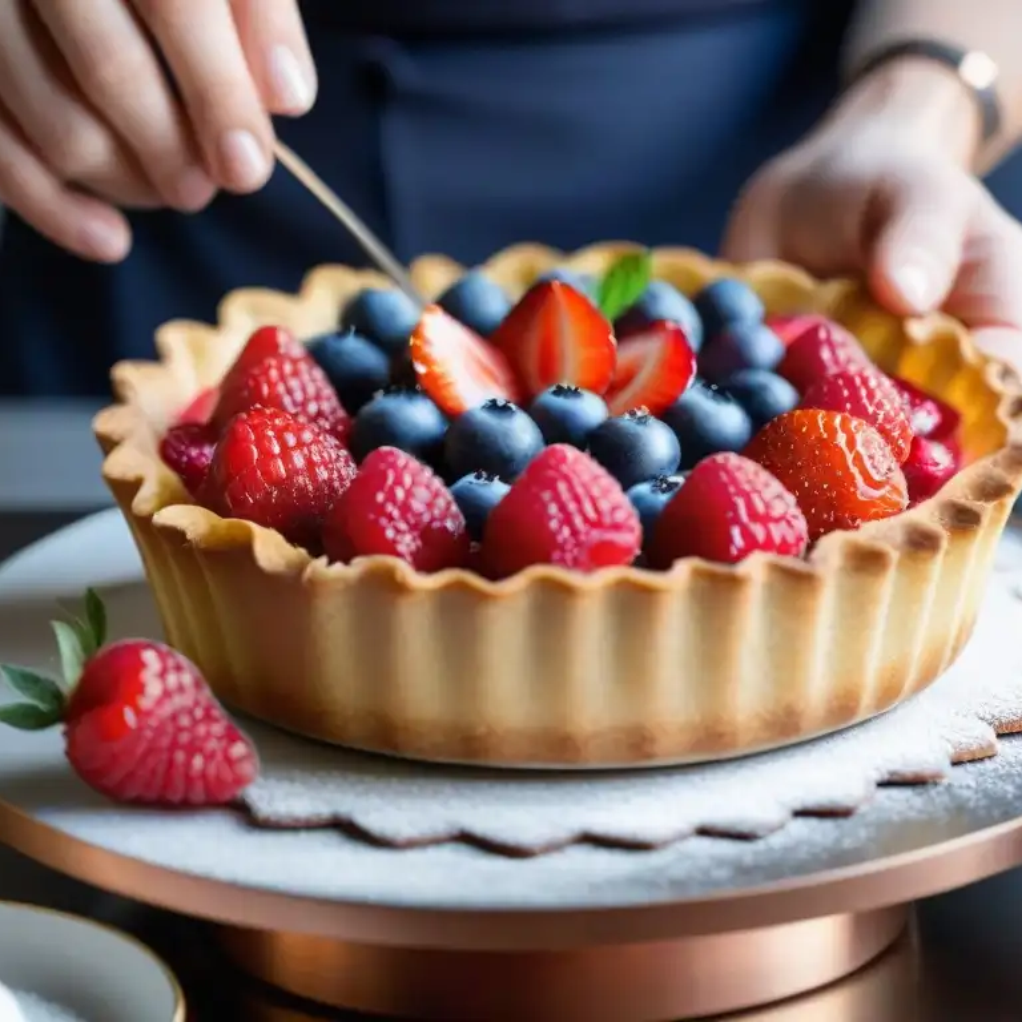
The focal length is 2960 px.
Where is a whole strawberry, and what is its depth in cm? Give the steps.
Pixel: (133, 719)
Endpoints: (0, 664), (248, 784)
Apparent size = √((248 − 0)² + (784 − 664)²) = 276 px
Real size ≈ 5.0 cm
Distance = focal length × real size ÷ apparent size = 2960 × 5.0 ÷ 276 = 53.6 cm
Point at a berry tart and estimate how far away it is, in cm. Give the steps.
Pixel: (566, 503)
Endpoints: (123, 503), (1016, 497)
Apparent size = √((1016 − 123)² + (503 − 497)²) = 893 px
Real size ≈ 17.6 cm
Distance = focal length × real size ÷ apparent size = 2960 × 17.6 ÷ 893 = 58.3 cm
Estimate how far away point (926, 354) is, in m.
0.691
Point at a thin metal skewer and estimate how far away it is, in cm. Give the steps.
Pixel: (349, 221)
Endpoints: (274, 143), (425, 304)
Apparent size = √((425 − 274)² + (304 − 143)²) = 221 px
Real size ≈ 5.1 cm
Distance = focal length × real size ÷ apparent size = 2960 × 5.1 ÷ 221 = 68.3 cm
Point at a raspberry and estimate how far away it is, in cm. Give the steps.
Pixel: (562, 518)
Endpoints: (485, 530), (635, 509)
Apparent size = √((635 − 485)² + (530 − 509)²) = 151 px
Real size ≈ 2.8 cm
Distance = focal length × real size ÷ apparent size = 2960 × 2.8 ÷ 151 = 54.9 cm
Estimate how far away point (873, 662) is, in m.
0.567
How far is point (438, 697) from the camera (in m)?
0.553
